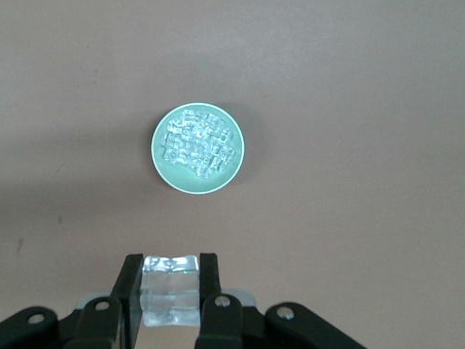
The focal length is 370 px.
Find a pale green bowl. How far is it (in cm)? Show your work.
Location: (177, 176)
Edge pixels: (165, 116), (230, 180)
Size in pixels = sqrt((230 - 165)^2 + (180 - 116)^2) = 91 px
Actual size ≈ 13.5 cm
Depth = focal length * actual size / size in pixels = 370 * 13.5 / 91 = 54.9 cm
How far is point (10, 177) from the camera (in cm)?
59.3
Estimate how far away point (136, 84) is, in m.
0.571
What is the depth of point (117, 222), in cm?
60.5
